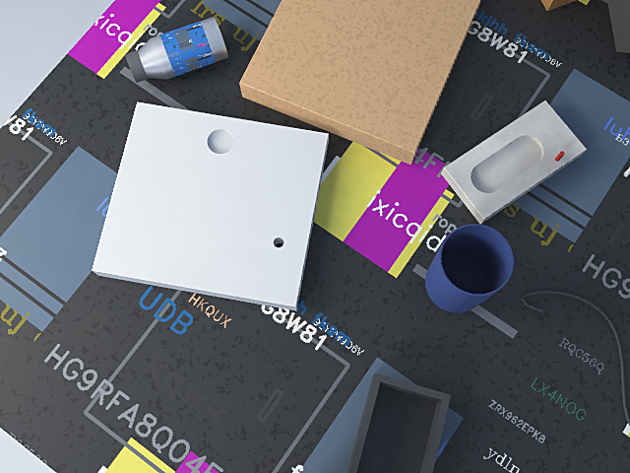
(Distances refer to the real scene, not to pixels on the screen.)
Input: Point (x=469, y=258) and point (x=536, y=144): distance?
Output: 13.8 cm
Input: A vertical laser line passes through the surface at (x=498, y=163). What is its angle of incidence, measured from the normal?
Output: 0 deg
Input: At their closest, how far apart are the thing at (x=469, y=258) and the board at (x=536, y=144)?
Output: 3.5 cm
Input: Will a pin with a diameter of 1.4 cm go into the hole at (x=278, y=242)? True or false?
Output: False
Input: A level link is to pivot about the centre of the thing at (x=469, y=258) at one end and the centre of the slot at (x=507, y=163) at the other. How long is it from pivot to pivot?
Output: 12.9 cm
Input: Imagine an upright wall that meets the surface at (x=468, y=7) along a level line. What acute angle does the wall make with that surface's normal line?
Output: 0 deg
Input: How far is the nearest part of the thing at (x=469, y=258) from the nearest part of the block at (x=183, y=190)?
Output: 11.7 cm
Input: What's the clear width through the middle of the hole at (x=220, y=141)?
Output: 2.7 cm
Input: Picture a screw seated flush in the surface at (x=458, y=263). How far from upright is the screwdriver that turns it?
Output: 0 deg
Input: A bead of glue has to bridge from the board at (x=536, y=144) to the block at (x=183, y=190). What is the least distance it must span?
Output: 11.8 cm
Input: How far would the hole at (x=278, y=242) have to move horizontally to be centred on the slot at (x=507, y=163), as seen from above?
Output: 24.0 cm
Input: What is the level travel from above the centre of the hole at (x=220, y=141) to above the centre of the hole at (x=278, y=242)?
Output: 12.0 cm
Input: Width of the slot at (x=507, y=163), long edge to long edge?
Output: 3.3 cm
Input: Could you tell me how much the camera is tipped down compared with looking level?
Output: 74 deg
